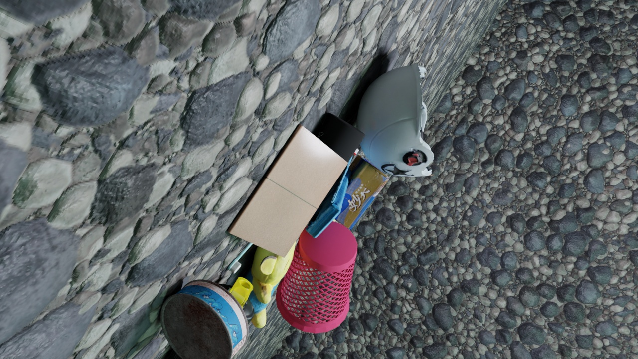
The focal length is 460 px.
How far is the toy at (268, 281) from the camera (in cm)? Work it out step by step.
Edges: (295, 241), (261, 327)
Physical span ≈ 20.0 cm
Span in pixels = √((295 - 261)² + (327 - 241)²) = 92 px
Depth = focal length · physical span / span in pixels = 460 · 20.0 / 92 = 100.0 cm
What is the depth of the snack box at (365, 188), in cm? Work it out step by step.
Edges: (374, 166), (336, 220)
Physical span ≈ 16.6 cm
Span in pixels = √((374 - 336)² + (220 - 166)²) = 66 px
Depth = focal length · physical span / span in pixels = 460 · 16.6 / 66 = 115.7 cm
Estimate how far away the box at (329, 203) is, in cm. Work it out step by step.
Edges: (355, 156), (306, 232)
Physical span ≈ 19.8 cm
Span in pixels = √((355 - 306)² + (232 - 156)²) = 90 px
Depth = focal length · physical span / span in pixels = 460 · 19.8 / 90 = 101.2 cm
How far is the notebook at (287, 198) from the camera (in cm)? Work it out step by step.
Edges: (324, 142), (255, 245)
Physical span ≈ 21.3 cm
Span in pixels = √((324 - 255)² + (245 - 142)²) = 124 px
Depth = focal length · physical span / span in pixels = 460 · 21.3 / 124 = 79.0 cm
